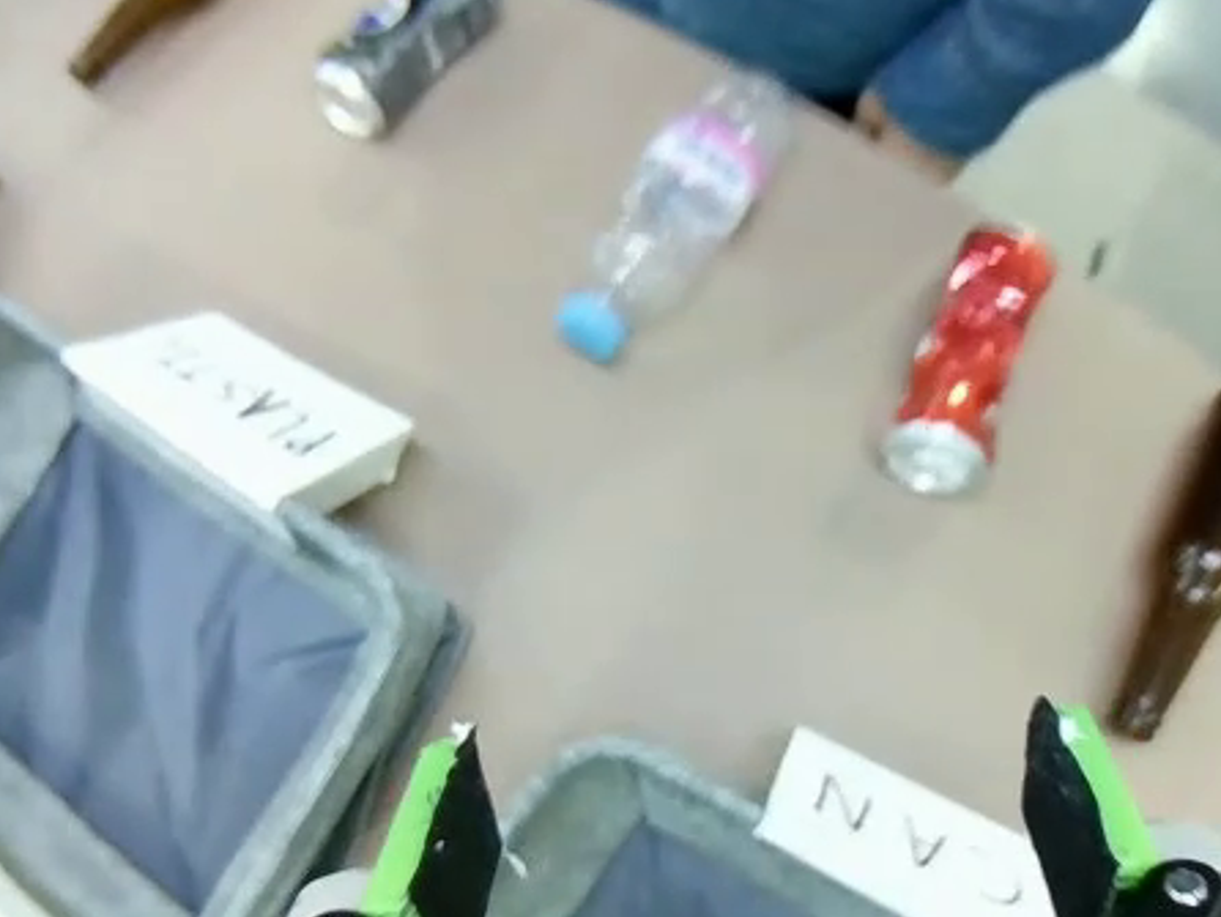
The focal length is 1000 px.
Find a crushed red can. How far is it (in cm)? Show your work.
Pixel: (954, 362)
Edge pixels: (917, 341), (1009, 377)
Size in pixels = sqrt((1009 - 917)**2 + (377 - 341)**2) = 99 px
Real size ~ 4.7 cm
Depth = focal length * real size / size in pixels = 1000 * 4.7 / 99 = 47.5 cm
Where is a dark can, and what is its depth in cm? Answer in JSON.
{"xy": [406, 45], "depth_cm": 47.2}
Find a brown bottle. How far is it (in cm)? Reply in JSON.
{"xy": [1197, 548], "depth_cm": 43.6}
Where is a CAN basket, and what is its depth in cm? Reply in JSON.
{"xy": [598, 770], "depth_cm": 35.7}
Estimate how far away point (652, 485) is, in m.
0.465
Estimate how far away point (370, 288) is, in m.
0.478
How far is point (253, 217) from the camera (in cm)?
48.3
